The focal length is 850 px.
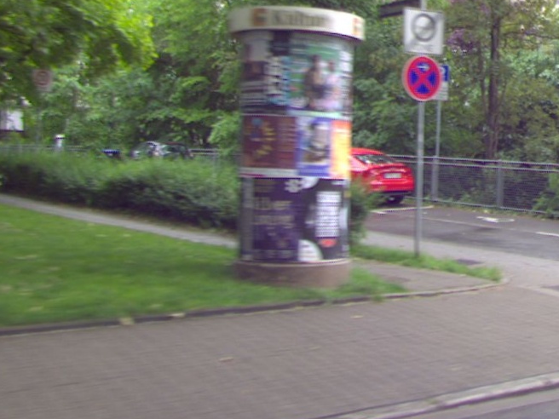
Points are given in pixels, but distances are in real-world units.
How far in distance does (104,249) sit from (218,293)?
2.86m

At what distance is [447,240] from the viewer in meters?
14.2

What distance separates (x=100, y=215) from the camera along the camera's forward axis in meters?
17.3

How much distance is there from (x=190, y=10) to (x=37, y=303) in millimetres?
26947

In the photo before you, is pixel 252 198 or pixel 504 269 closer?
pixel 252 198

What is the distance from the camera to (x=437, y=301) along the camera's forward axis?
27.6ft

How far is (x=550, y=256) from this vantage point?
12.1m

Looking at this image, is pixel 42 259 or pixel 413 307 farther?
pixel 42 259

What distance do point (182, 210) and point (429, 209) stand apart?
6.38m

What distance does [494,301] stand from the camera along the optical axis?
8478 millimetres

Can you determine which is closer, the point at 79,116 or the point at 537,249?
the point at 537,249

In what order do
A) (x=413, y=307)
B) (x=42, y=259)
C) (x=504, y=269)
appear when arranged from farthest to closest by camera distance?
(x=504, y=269)
(x=42, y=259)
(x=413, y=307)

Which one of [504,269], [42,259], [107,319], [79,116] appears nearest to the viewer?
[107,319]

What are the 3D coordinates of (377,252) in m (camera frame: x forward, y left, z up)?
(12.03, -1.38, -0.59)

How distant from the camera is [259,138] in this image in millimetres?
9083

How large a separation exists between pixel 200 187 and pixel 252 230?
689 cm

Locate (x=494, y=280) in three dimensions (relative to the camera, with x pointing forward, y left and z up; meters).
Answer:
(9.73, -2.51, -0.82)

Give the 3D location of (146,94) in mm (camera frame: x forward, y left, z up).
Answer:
(35840, 5089, 4479)

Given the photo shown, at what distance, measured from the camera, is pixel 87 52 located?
23.6 metres

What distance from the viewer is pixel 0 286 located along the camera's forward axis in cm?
822

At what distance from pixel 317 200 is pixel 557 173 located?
1113cm

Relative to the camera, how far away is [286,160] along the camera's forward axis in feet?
29.4

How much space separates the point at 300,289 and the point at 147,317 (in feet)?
5.42
